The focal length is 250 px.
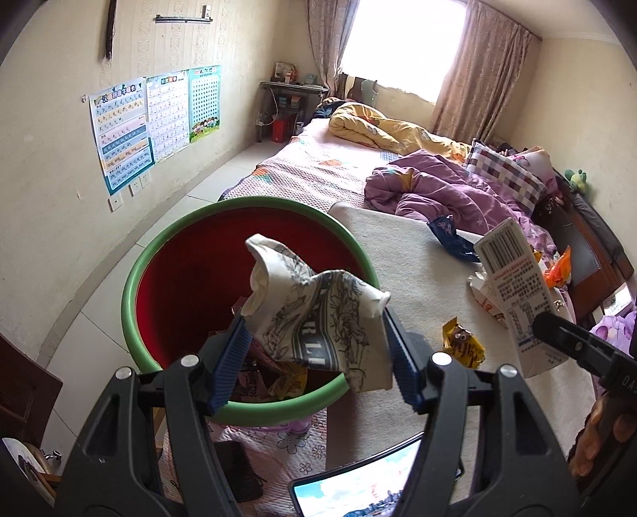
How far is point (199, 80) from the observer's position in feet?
4.16

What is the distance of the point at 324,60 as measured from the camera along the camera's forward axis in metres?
2.07

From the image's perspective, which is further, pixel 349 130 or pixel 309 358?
pixel 349 130

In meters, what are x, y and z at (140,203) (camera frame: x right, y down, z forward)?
(-1.079, -0.283, 1.201)

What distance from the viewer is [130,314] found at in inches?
5.56

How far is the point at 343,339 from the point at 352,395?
0.14m

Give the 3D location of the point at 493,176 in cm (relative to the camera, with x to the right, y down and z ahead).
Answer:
(125.2, -51.6, 134.8)

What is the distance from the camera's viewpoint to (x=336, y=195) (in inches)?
41.03

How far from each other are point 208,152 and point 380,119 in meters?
1.42

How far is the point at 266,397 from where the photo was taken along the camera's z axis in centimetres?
29.5

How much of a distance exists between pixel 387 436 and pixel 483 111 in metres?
3.04

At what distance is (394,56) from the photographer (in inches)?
75.83

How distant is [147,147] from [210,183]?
0.73m

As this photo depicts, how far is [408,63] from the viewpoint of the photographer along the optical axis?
194.0 cm

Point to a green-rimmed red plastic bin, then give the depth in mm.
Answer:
(207, 278), 297 mm

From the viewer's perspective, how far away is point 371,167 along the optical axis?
1.35m

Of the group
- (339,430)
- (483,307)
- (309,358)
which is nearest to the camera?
(309,358)

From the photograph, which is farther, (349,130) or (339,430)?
(349,130)
